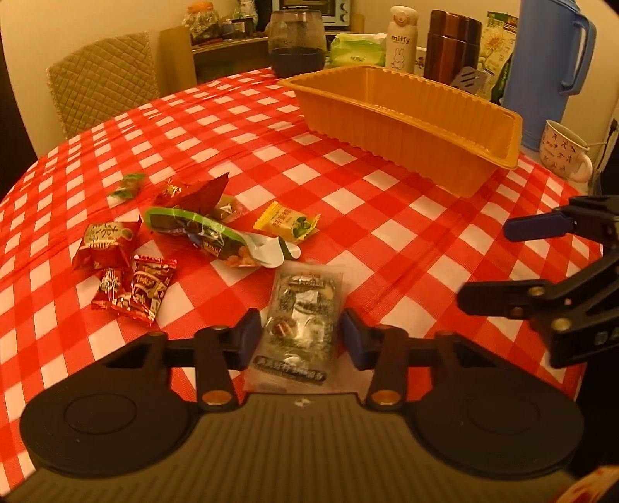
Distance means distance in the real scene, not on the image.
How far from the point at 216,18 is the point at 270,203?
1171 millimetres

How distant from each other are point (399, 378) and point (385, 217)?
182 millimetres

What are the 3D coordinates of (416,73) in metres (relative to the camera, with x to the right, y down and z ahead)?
(0.280, -0.417, 0.576)

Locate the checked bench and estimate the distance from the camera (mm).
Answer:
(387, 248), 209 mm

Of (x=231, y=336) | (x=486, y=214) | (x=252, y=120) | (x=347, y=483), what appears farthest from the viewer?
(x=252, y=120)

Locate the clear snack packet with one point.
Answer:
[300,322]

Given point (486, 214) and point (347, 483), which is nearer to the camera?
point (347, 483)

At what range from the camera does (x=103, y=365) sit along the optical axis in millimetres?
64

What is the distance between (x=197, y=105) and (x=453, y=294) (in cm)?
46.9

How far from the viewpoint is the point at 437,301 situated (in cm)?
17.5

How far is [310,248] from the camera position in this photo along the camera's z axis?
21.1 centimetres

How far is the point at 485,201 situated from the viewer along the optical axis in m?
0.25

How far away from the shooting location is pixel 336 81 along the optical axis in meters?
0.36

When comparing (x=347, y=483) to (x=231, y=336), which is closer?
(x=347, y=483)

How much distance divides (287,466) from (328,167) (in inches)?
10.85

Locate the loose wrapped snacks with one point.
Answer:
(201,231)

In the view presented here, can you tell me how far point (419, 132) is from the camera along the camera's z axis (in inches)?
9.02

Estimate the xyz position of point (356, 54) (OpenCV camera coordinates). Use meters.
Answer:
(0.133, -0.454, 0.574)

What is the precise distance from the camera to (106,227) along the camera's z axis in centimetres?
19.4

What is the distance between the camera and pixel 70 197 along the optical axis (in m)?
0.27
